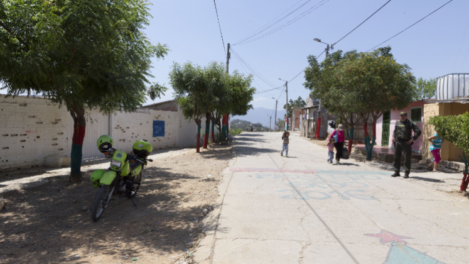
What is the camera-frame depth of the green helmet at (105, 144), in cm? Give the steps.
Opposite edges: (103, 134), (103, 152)
True size across the view: about 32.3 cm
Size in pixels = 152 - 134 = 18 px
Focal length: about 300 px
Distance = focal length * true size / size in pixels = 300 * 32.3 / 18 = 538.3 cm
